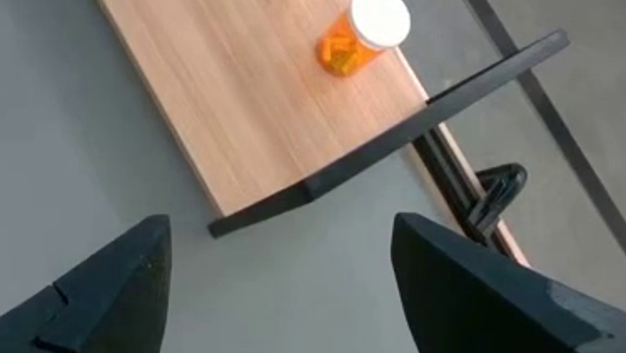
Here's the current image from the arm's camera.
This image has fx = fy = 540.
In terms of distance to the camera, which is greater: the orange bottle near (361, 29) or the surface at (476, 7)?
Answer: Of the orange bottle near (361, 29) and the surface at (476, 7), the camera is farther from the surface at (476, 7).
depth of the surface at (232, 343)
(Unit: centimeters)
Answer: The surface at (232, 343) is at a depth of 39.4 cm.
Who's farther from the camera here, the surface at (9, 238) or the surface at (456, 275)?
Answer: In this photo, of the surface at (9, 238) and the surface at (456, 275), the more distant one is the surface at (9, 238).
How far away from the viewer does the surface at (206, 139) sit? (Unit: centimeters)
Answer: Looking through the camera, the surface at (206, 139) is about 37.1 cm away.
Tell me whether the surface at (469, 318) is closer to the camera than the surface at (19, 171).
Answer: yes
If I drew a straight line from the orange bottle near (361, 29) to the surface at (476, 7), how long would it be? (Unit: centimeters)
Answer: distance from the orange bottle near (361, 29) to the surface at (476, 7) is roughly 144.1 cm
